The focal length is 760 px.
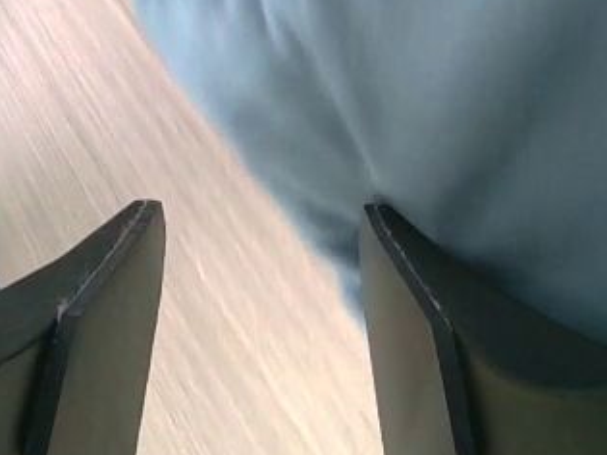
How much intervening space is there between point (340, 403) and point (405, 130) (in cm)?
8.2

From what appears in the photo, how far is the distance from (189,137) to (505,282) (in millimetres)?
120

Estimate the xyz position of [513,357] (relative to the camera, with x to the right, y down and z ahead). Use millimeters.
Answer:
(21, 13, 78)

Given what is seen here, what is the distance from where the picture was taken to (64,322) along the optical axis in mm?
87

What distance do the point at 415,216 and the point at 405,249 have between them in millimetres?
13

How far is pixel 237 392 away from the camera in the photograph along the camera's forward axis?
222 millimetres

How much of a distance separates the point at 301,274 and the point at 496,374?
0.118 m

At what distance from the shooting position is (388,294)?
0.411 feet

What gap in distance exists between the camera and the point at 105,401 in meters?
0.104

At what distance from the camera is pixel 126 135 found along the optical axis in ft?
0.811

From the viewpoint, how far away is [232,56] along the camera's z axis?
0.146 m

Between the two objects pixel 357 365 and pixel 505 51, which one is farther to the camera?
pixel 357 365

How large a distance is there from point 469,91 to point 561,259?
0.091ft

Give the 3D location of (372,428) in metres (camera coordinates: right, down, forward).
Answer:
(0.015, 0.045, 0.177)

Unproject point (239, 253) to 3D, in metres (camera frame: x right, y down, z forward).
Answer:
(-0.017, 0.007, 0.205)

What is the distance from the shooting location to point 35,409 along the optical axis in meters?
0.075

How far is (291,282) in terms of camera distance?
0.189 metres

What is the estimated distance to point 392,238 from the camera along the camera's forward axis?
12.6 centimetres

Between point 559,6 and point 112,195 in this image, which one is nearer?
point 559,6

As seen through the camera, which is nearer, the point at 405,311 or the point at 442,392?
the point at 442,392

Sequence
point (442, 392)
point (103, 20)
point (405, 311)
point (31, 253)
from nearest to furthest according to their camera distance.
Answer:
point (442, 392), point (405, 311), point (103, 20), point (31, 253)

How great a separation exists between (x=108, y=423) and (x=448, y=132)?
2.61 inches

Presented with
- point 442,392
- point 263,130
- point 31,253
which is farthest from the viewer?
point 31,253
